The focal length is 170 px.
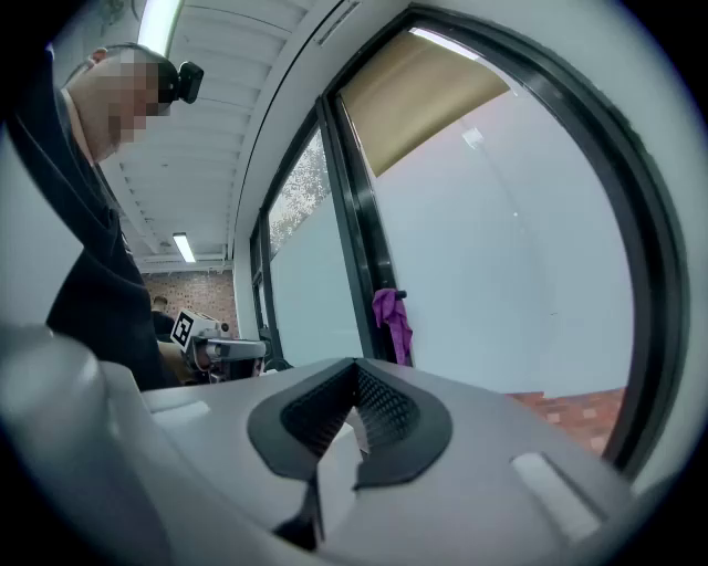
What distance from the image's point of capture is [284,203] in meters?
1.511

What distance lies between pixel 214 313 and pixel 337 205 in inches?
151.49

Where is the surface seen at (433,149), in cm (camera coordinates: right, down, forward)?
(26.8, -45.2, 46.1)

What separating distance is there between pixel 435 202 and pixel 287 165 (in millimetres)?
1571

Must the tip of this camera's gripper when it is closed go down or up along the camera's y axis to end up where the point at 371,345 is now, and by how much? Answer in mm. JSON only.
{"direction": "down", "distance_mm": 192}

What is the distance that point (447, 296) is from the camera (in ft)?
1.601

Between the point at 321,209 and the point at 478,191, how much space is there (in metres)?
0.862

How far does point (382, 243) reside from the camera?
64.3 centimetres

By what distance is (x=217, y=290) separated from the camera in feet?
10.081

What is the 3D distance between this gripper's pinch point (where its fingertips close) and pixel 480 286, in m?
0.475

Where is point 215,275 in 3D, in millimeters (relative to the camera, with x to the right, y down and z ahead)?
(-3131, -100, 3095)

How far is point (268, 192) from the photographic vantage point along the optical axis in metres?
1.824

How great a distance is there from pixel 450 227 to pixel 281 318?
180.9 centimetres

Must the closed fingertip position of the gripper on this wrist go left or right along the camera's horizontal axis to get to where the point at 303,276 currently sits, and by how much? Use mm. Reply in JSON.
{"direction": "left", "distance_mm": 385}

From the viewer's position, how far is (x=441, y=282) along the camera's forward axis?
49.9 cm

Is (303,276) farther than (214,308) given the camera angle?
No

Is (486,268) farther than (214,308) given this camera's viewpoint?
No

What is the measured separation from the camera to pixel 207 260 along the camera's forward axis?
299.7 cm

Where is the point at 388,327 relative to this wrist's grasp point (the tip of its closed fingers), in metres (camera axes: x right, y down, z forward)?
(0.133, 0.126, 0.504)

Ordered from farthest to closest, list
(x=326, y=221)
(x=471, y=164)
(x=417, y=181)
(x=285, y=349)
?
(x=285, y=349), (x=326, y=221), (x=417, y=181), (x=471, y=164)

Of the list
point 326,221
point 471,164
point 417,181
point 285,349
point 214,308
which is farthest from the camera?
point 214,308

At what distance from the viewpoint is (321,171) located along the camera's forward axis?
98.4cm

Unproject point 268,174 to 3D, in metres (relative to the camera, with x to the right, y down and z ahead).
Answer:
(-0.977, -1.192, 1.566)

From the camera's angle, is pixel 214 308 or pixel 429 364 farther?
pixel 214 308

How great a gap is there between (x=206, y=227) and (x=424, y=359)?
11.167 ft

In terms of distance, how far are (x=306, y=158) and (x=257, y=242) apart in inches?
68.23

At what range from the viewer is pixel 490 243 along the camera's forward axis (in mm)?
382
